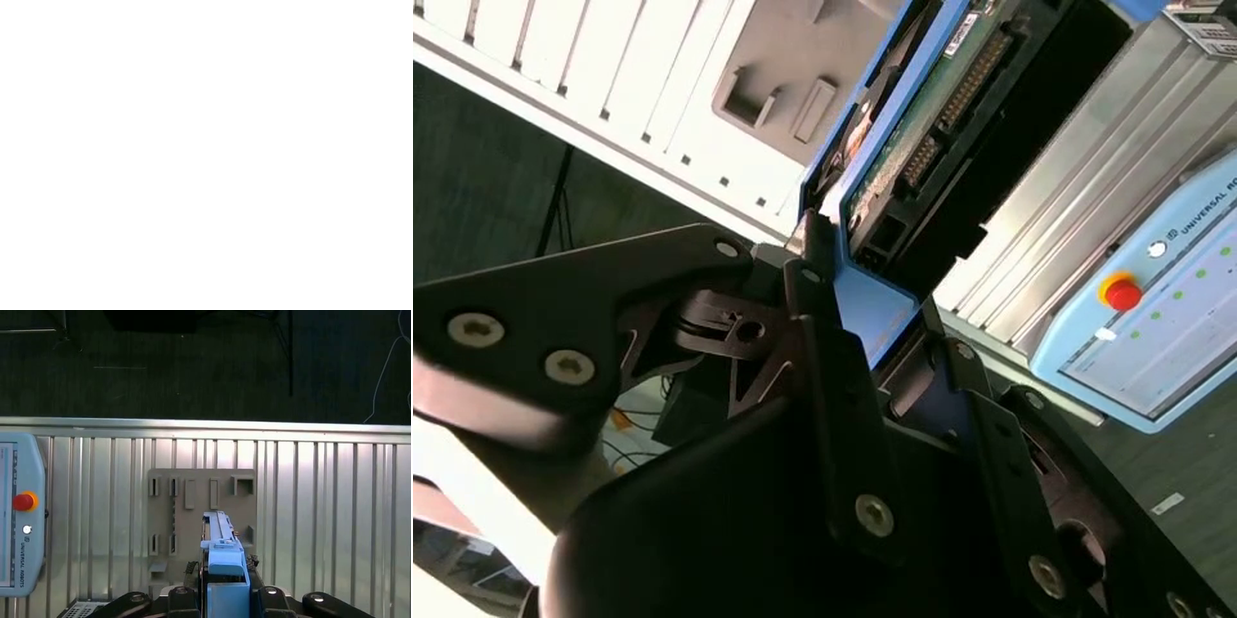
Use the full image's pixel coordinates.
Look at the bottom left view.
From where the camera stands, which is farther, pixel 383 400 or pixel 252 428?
pixel 383 400

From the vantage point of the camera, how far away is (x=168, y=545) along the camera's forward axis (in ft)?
1.584

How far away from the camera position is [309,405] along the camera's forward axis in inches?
52.19

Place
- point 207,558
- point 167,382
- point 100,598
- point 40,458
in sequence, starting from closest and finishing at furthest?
point 207,558 < point 40,458 < point 100,598 < point 167,382

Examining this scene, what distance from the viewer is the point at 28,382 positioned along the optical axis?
4.258ft

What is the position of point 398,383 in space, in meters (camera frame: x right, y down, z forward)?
(1.036, -0.450, 1.345)

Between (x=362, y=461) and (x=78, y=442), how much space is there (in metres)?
0.559

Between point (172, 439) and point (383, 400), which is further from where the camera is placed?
point (383, 400)

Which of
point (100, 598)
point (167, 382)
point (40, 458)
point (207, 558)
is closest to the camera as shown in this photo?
point (207, 558)

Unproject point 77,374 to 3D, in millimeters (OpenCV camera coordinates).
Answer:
(-653, -480, 1301)

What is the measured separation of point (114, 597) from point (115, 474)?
0.238 metres

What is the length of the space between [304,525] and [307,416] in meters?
0.973

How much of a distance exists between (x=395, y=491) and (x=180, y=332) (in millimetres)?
1211

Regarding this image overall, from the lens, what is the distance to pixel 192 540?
485mm

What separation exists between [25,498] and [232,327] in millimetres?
1260

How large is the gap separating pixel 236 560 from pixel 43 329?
4.822 ft

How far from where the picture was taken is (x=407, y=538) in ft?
1.643

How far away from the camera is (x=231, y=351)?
131.2 centimetres

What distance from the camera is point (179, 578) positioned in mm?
485

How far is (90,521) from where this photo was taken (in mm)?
489

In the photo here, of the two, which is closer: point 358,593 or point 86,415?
point 358,593

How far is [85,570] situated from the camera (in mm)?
488

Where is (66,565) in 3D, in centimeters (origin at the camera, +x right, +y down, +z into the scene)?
(-26.7, 19.0, 48.8)
